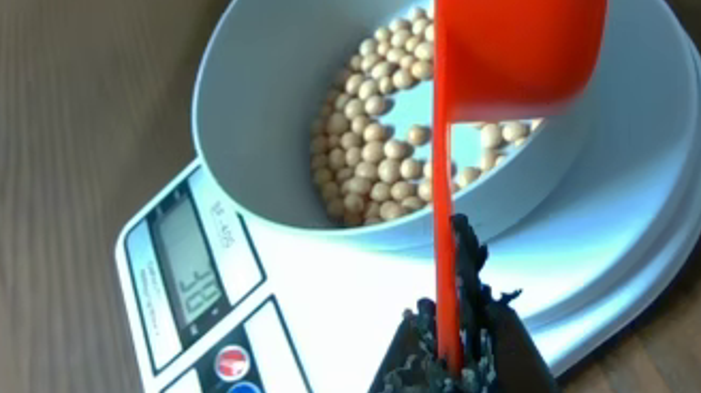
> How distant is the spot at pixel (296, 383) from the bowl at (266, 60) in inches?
4
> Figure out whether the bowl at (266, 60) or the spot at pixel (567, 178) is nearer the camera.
spot at pixel (567, 178)
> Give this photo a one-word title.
Weighing
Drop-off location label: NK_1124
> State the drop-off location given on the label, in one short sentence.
The drop-off location is NK_1124.
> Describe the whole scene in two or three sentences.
A pale bowl partly filled with round, beige beans sits on a white digital scale on a brown wood-grain surface. A bright orange-red scoop-like object is held over the bowl, and dark, ragged gripper tips show at the bottom edge.
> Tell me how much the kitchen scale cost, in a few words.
Can't tell from the photo.
